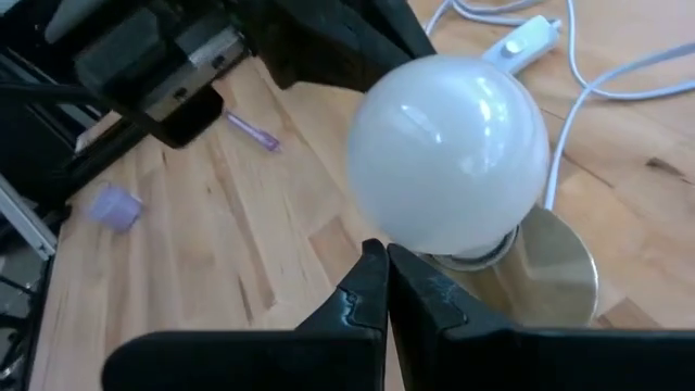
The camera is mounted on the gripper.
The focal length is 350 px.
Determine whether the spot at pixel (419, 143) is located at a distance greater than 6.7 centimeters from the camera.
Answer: Yes
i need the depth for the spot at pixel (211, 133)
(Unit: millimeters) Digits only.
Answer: 446
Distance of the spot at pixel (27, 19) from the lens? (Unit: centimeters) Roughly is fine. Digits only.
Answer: 217
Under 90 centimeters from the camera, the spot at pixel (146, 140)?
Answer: Yes
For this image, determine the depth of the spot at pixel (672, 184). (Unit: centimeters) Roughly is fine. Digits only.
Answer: 19
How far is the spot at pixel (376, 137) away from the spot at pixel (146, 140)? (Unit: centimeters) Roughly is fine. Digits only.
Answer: 53
